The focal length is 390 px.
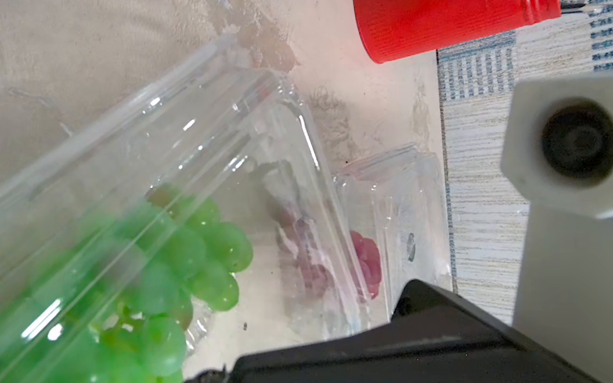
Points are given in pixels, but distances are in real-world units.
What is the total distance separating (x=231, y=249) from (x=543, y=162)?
0.362 feet

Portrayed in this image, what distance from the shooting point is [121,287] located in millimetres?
117

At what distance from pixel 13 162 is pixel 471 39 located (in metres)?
0.417

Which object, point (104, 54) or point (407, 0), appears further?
point (407, 0)

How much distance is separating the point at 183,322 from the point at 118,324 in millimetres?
29

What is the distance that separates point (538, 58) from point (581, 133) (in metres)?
0.677

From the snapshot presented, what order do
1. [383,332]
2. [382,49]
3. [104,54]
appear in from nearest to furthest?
[383,332], [104,54], [382,49]

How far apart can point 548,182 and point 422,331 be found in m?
0.052

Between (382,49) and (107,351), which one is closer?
(107,351)

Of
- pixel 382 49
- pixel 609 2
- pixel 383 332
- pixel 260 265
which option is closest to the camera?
pixel 383 332

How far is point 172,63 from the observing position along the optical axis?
20.1cm

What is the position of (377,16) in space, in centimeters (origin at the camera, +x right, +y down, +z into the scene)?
(6.6, -16.6, 42.0)

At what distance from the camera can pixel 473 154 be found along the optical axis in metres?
0.765

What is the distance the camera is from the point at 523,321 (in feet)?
0.494

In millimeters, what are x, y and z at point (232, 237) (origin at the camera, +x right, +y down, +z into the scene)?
(-34, 19, 172)

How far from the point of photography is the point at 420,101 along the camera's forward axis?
1.998 feet

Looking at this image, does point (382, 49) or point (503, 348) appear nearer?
point (503, 348)

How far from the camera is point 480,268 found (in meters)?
0.771

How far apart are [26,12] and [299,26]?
0.226 m

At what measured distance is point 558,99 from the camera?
122mm

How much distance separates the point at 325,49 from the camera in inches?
14.24

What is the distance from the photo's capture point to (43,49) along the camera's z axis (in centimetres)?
13.9

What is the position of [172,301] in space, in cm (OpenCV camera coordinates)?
(-4.8, 3.7, 13.3)
